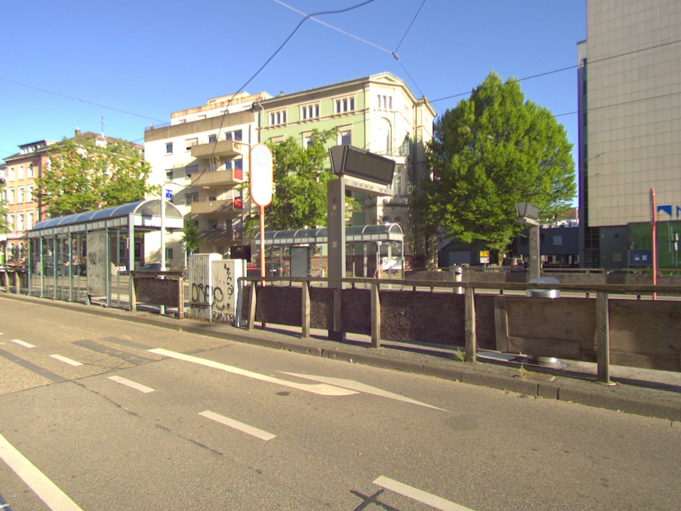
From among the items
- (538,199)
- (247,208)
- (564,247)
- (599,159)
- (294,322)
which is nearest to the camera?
(294,322)

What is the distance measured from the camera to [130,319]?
1000 centimetres

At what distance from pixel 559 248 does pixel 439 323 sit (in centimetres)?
6835

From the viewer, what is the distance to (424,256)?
1602 inches

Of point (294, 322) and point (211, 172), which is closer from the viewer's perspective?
point (294, 322)

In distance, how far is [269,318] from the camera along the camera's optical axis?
799 cm

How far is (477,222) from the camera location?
30.3 m

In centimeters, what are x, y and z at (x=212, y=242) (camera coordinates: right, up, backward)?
(-1221, 123, -4040)

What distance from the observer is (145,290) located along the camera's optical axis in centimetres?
1061

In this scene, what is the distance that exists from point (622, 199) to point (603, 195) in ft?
4.21

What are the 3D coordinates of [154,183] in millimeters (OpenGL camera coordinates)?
(-20367, 7568, -45595)

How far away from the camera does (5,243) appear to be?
57295mm

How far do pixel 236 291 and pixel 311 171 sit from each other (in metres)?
25.6

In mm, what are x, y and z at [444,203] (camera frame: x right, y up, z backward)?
(7258, 3571, -31026)

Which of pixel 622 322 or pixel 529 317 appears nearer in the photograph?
pixel 622 322

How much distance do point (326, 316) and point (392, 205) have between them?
28.6 meters

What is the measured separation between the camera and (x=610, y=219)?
1360 inches

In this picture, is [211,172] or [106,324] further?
[211,172]

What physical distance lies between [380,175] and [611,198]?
33.3 metres

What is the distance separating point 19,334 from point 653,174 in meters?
38.9

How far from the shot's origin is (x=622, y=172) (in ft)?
112

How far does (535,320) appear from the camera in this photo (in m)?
5.24

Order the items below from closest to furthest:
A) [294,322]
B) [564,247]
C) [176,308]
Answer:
1. [294,322]
2. [176,308]
3. [564,247]
